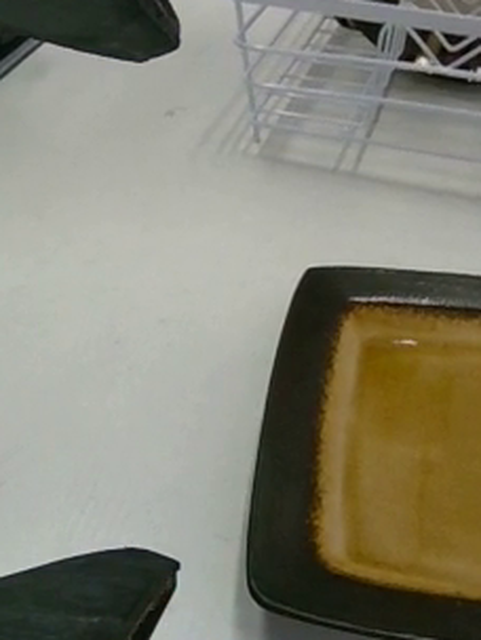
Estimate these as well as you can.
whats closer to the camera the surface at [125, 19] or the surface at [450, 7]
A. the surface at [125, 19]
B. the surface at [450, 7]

A. the surface at [125, 19]

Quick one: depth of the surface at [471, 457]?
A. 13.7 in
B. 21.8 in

A. 13.7 in

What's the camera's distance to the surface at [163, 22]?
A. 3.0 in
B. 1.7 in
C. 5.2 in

C. 5.2 in

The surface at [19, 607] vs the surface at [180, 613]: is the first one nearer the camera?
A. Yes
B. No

A. Yes

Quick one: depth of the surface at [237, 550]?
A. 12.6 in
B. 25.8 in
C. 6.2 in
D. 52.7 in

A. 12.6 in

